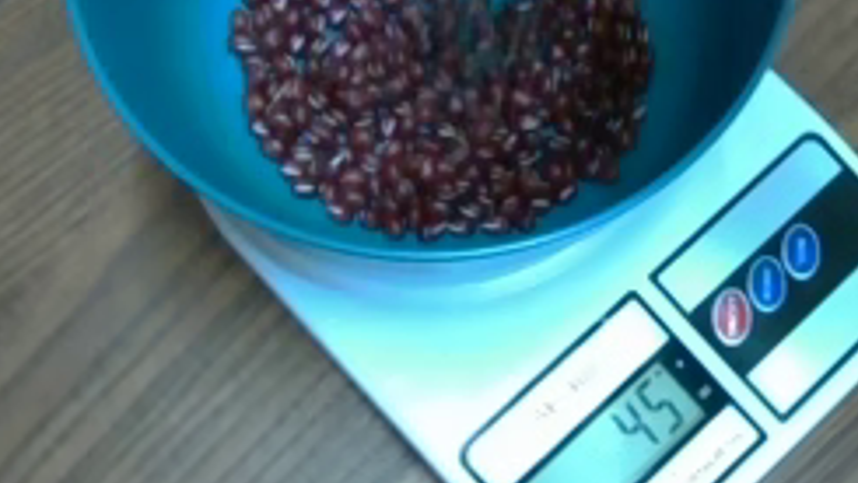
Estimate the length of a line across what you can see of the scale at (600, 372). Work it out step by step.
Real span ≈ 14.9 cm
Edges: (400, 428), (785, 87)
Span in the image = √((785 - 400)² + (428 - 87)²) = 514 px
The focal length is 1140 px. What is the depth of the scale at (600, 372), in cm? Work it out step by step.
Depth = focal length × real span / span in the image = 1140 × 14.9 / 514 = 33.0 cm
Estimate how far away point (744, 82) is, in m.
0.25
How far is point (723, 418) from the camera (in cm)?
31.4
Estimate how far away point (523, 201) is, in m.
0.30
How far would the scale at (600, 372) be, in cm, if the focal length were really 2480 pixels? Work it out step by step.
Depth = focal length × real span / span in the image = 2480 × 14.9 / 514 = 71.9 cm
